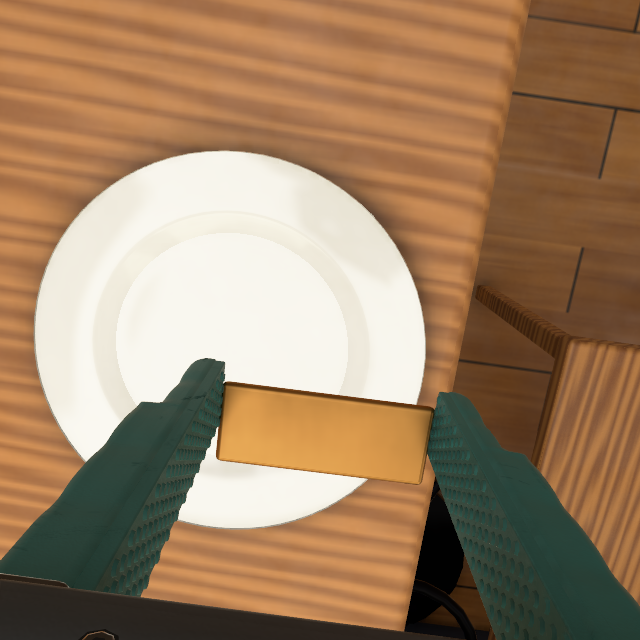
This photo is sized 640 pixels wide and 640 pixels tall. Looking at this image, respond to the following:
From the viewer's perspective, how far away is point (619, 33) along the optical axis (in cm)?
105.1

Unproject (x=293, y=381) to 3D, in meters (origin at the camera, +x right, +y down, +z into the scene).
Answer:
(-0.018, 0.042, 0.401)

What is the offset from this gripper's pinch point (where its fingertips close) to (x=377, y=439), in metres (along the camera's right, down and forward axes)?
(0.017, 0.011, -0.001)

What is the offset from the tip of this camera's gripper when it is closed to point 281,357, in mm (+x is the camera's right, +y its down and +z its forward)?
(-29, -5, 192)

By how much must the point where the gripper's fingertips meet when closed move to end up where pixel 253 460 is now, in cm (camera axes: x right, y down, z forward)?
(-2.6, 1.9, 0.1)

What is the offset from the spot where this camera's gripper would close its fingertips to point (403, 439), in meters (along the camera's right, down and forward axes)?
(0.027, 0.011, -0.001)

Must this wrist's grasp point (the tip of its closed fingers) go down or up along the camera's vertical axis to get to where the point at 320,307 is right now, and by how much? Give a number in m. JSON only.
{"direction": "up", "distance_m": 0.039}

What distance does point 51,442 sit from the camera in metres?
0.419

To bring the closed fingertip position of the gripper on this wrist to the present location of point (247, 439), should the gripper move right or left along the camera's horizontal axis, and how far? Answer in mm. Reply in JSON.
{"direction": "left", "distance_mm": 28}

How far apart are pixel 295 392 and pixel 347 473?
35 millimetres

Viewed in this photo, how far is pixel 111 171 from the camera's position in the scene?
376mm

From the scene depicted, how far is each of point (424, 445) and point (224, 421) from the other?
0.071 meters

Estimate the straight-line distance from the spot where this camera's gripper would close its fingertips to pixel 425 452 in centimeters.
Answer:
3.8

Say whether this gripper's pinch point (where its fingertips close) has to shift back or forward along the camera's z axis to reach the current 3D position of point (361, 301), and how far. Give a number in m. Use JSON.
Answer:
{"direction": "forward", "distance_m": 0.174}

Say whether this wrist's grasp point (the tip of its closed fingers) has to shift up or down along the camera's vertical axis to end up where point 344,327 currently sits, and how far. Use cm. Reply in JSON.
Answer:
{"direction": "up", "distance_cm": 2.6}

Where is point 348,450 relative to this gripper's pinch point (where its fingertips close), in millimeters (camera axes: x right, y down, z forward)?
(7, 15, 0)

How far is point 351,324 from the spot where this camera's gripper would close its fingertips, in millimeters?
186

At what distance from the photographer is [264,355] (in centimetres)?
39.7

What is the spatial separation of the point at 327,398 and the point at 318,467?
0.086 ft

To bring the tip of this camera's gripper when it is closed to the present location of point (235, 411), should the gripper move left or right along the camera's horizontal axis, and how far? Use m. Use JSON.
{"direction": "left", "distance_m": 0.032}
